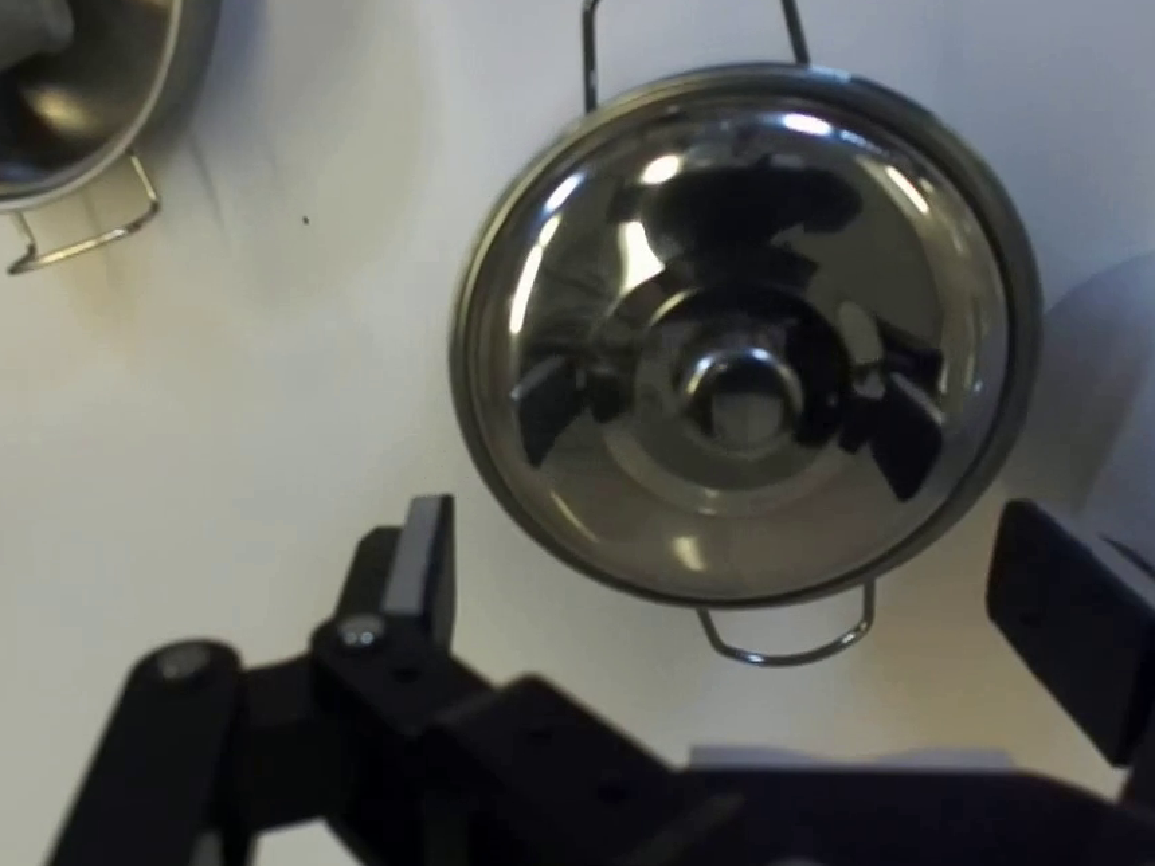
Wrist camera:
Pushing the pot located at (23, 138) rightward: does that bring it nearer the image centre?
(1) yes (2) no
1
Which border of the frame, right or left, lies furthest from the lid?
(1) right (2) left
2
